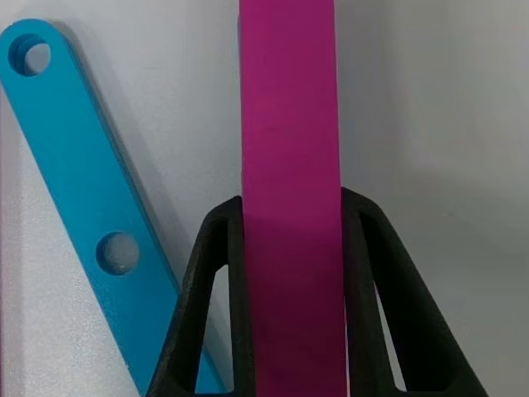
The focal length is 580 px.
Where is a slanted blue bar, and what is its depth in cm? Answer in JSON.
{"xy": [77, 177], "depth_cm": 13.5}
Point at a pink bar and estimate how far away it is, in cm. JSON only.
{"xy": [286, 88], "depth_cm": 11.8}
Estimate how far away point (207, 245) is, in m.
0.115
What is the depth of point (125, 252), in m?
0.139
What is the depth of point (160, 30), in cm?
13.9
